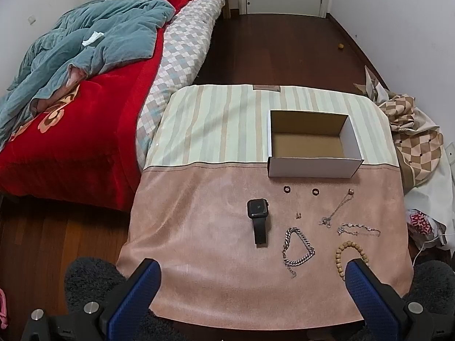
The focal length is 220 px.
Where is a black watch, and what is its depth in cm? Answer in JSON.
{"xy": [257, 206], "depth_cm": 37.6}
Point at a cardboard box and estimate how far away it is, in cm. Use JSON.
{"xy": [307, 143], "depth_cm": 48.4}
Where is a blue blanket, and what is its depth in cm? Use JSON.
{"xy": [129, 23], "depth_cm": 58.3}
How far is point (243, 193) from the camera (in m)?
0.43
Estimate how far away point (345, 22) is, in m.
1.49
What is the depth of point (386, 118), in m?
0.52
